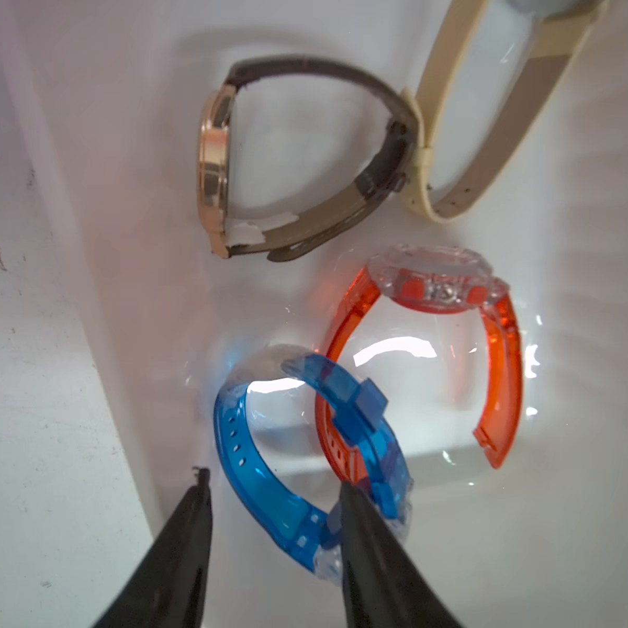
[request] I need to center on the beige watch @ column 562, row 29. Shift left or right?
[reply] Right.
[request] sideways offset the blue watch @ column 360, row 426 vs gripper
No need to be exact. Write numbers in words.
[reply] Right by three centimetres.
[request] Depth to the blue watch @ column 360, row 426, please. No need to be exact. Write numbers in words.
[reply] Twelve centimetres.
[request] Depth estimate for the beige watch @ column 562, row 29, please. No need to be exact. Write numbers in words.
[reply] Eleven centimetres.
